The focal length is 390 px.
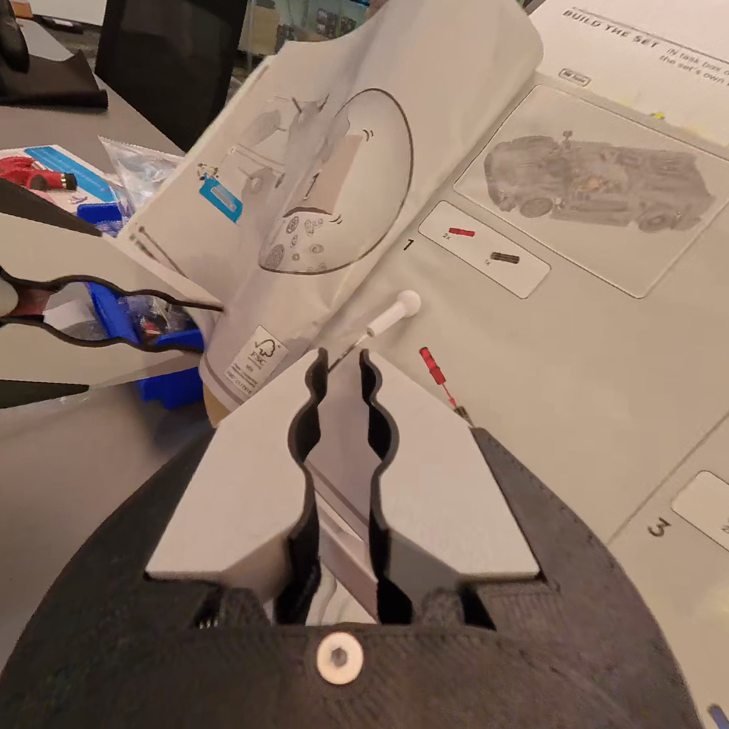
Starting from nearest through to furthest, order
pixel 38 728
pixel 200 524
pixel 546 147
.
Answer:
pixel 38 728
pixel 200 524
pixel 546 147

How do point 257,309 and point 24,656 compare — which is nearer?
point 24,656

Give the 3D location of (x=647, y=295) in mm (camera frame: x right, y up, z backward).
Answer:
(100, 24, -146)

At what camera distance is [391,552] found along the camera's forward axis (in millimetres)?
69

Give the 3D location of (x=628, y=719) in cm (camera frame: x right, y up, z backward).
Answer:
(3.0, -4.1, -4.3)

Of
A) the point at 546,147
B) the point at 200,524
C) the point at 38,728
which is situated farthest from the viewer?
the point at 546,147

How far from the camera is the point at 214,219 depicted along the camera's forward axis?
0.826 feet

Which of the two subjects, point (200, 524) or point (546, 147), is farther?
point (546, 147)

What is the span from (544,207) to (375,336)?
8.5 centimetres

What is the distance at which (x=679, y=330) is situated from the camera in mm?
141

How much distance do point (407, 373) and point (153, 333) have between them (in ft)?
1.015

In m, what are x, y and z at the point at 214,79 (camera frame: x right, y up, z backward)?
(-0.336, 0.621, -0.881)

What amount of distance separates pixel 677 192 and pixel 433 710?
0.601 feet

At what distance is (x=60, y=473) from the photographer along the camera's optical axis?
290mm

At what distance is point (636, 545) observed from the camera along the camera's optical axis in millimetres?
129

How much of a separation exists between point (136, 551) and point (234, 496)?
0.060ft

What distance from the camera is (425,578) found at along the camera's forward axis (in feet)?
0.217

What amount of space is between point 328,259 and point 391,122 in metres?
0.060

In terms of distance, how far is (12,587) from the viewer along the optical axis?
0.231 meters

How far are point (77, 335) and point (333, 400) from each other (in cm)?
36.4

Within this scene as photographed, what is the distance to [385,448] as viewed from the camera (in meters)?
0.101

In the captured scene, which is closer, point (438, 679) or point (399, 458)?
point (438, 679)

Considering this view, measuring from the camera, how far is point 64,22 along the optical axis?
3596 mm
